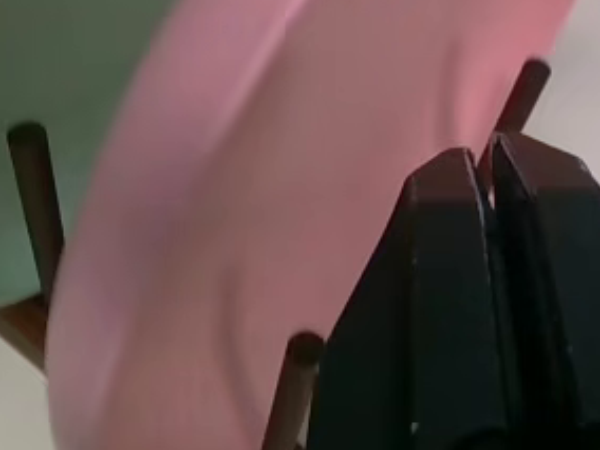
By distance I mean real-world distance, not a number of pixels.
For the log: distance between the point at (548, 358) and the point at (91, 220)?

roughly 2.1 in

Let me know the depth of the point at (218, 72).

roughly 3.3 in

How far is the point at (110, 368) from where the picture was taken?

roughly 4.0 in

Less than 2 in between the lens and the point at (91, 220)? True or false?

false

Say which is nearer to the lens: the point at (265, 434) or the point at (347, 358).

the point at (347, 358)

In three-dimensional space, how far apart are the point at (110, 368) and the point at (210, 444)?

roughly 2.4 in

distance camera the point at (548, 358)

roughly 2.5 in

Give me the range from the camera to the point at (210, 444).

roughly 6.2 in

